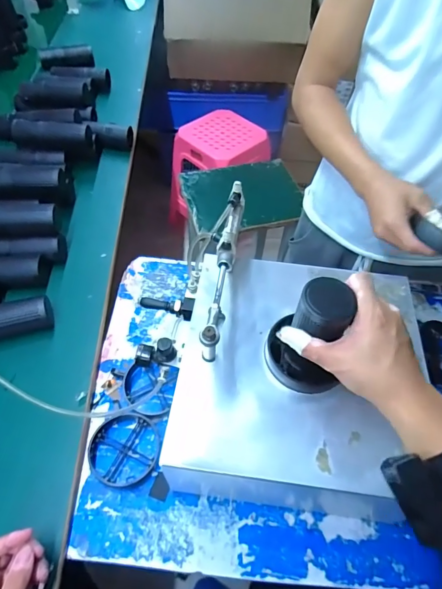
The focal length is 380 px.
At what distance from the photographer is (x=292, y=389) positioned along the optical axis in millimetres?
447

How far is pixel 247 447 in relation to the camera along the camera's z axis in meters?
0.42

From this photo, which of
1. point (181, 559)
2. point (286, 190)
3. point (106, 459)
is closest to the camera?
point (181, 559)

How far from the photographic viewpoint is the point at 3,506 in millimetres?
568

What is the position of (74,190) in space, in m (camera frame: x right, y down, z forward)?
(-0.333, -0.235, 0.862)

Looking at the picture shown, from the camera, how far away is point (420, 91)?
1.663 ft

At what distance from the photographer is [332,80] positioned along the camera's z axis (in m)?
0.61

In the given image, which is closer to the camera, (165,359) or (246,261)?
(165,359)

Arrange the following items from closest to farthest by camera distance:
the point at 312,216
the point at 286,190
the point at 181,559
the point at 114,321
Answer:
1. the point at 181,559
2. the point at 114,321
3. the point at 312,216
4. the point at 286,190

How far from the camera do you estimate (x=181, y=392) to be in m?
0.45

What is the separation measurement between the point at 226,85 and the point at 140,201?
653 millimetres

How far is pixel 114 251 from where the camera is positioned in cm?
77.3

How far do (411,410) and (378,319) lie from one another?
0.286 feet

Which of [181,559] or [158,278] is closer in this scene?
[181,559]

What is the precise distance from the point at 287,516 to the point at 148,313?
1.284 ft

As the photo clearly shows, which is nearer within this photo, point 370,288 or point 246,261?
point 370,288

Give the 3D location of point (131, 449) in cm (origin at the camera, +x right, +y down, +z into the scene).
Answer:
(-13.1, 22.6, 55.4)

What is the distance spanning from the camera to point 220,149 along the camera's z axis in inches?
58.25

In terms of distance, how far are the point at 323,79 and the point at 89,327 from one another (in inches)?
22.09

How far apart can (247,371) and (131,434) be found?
22.6 cm

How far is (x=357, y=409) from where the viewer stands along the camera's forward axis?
43.6 cm

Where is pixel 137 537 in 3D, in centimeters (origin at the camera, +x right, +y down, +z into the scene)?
(-10.8, 31.3, 49.1)

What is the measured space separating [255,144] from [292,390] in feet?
4.30
